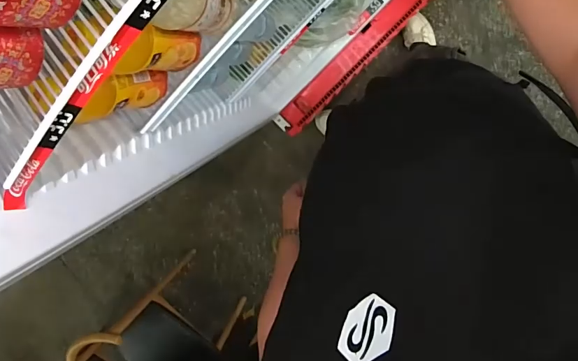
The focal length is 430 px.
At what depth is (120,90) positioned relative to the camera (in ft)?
1.365

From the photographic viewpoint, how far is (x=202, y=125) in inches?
29.36

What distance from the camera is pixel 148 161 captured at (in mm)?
546

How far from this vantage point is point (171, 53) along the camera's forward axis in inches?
16.86

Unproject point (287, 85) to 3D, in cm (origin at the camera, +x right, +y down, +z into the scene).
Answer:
(-0.3, -25.6, 114.6)

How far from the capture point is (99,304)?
1.998m

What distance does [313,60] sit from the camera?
3.669 feet

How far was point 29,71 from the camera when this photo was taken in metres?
0.262

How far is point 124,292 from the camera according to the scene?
6.370ft

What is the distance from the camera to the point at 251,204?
168.0 centimetres

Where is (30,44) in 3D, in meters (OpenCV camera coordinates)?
(-0.184, -0.088, 0.253)
